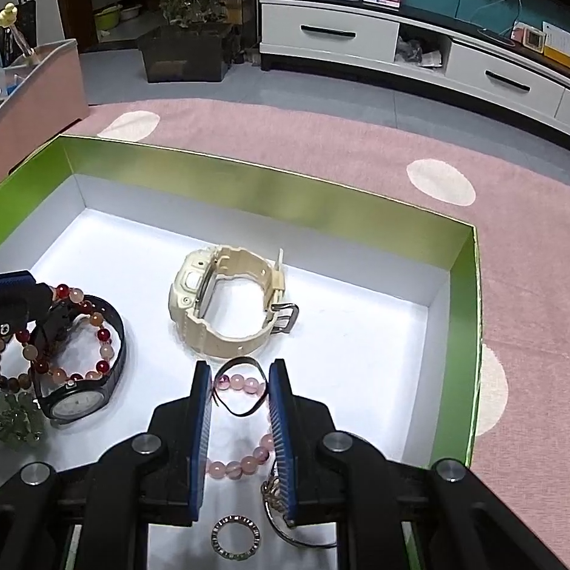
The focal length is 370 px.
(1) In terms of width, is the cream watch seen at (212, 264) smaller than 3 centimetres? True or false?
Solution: false
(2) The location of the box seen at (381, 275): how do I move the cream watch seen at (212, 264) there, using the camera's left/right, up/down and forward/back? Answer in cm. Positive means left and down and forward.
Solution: [-10.0, 0.6, 1.1]
